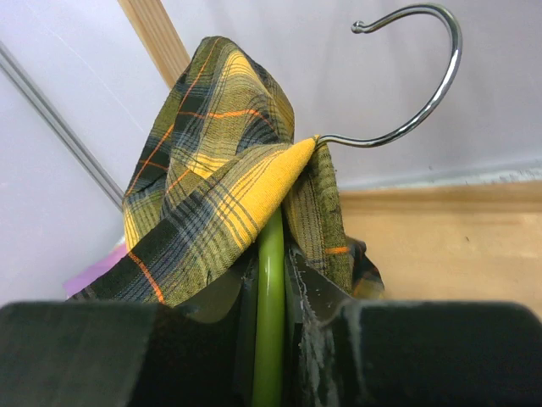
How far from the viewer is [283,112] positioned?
18.4 centimetres

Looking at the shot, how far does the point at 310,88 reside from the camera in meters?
0.601

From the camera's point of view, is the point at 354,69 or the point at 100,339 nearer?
the point at 100,339

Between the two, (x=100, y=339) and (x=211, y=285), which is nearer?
(x=100, y=339)

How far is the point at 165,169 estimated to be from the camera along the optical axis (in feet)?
0.838

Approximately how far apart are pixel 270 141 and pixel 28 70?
0.877 meters

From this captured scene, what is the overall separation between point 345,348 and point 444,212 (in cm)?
55.3

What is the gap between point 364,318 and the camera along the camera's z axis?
1.33 inches

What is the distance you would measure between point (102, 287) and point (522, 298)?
0.446 meters

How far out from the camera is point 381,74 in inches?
21.64

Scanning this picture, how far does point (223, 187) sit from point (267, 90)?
0.080 metres

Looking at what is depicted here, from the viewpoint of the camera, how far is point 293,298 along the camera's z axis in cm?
8.8

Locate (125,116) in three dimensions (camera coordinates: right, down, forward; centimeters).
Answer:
(-34.6, -21.2, 76.9)

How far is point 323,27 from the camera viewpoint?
52.9 cm

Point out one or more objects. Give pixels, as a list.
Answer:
- green hanger (271, 250)

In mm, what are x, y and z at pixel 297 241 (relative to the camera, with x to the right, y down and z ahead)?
(10, 14, 134)

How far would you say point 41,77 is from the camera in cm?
76.4

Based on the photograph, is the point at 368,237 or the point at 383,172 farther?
the point at 383,172
